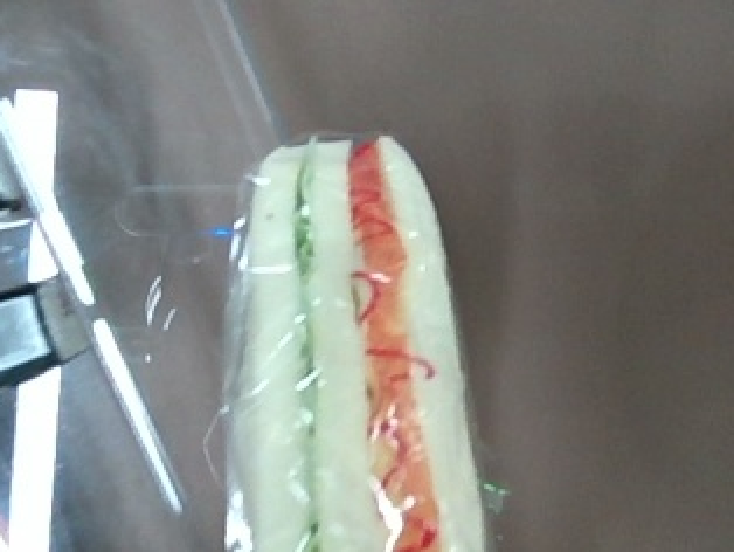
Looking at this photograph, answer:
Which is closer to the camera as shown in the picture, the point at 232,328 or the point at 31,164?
the point at 232,328

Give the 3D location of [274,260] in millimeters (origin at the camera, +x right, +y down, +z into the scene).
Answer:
(-24, -4, 235)

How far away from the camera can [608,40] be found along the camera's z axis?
428mm

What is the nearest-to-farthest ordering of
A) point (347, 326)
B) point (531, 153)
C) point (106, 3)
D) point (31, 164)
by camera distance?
point (347, 326), point (31, 164), point (106, 3), point (531, 153)

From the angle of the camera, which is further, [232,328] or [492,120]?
[492,120]

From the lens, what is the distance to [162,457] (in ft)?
1.308

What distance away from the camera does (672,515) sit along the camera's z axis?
45.2 centimetres

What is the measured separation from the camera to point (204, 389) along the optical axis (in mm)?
418

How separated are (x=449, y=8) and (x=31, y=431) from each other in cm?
26.9

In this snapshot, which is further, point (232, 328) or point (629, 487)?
point (629, 487)

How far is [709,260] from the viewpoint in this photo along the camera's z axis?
0.443 meters

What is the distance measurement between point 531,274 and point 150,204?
0.594 feet

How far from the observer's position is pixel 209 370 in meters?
0.418

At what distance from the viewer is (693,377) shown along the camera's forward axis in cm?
44.7

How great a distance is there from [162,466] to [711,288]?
27.7cm

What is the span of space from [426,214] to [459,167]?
0.606ft

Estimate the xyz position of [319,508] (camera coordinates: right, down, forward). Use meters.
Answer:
(-0.010, 0.049, 0.186)

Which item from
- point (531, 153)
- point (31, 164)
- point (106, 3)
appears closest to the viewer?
point (31, 164)

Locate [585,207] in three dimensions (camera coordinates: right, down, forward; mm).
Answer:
(104, -32, 433)

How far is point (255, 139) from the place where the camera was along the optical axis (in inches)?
16.30

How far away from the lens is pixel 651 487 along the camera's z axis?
44.9cm

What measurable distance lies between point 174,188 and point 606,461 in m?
0.248

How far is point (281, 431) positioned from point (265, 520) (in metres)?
0.022
